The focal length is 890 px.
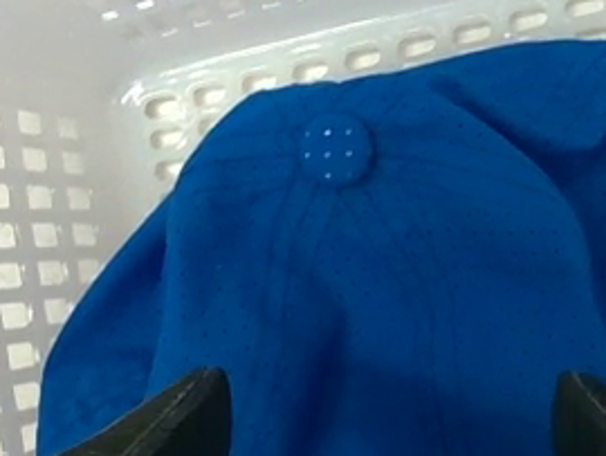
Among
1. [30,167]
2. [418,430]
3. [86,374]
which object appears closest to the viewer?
[418,430]

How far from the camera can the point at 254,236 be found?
0.19 metres

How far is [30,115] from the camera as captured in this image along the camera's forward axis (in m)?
0.25

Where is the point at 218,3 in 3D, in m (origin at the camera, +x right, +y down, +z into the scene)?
(-0.022, -0.061, 0.245)

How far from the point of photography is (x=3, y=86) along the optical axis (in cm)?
24.0

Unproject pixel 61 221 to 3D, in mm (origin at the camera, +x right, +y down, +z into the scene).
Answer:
(-66, -2, 253)

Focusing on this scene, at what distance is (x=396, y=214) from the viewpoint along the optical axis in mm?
184

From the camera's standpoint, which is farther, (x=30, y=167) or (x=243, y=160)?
(x=30, y=167)

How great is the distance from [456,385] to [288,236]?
0.05 metres

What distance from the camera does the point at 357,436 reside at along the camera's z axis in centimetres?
18.0

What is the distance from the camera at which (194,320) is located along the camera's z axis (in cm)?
18.7

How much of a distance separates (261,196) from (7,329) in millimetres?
83

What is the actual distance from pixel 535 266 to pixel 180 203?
0.08 metres

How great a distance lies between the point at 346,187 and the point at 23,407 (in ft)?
0.34

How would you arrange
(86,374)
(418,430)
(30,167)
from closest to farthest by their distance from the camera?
(418,430)
(86,374)
(30,167)

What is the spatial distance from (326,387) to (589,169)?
7.9 cm

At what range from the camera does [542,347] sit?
0.17 meters

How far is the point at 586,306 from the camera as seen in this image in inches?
6.76

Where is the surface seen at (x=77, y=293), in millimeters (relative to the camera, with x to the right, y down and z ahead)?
(-62, 18, 252)

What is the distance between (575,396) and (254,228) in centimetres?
8.5

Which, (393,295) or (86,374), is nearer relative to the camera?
(393,295)

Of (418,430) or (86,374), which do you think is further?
(86,374)

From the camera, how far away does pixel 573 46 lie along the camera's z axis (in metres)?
0.22
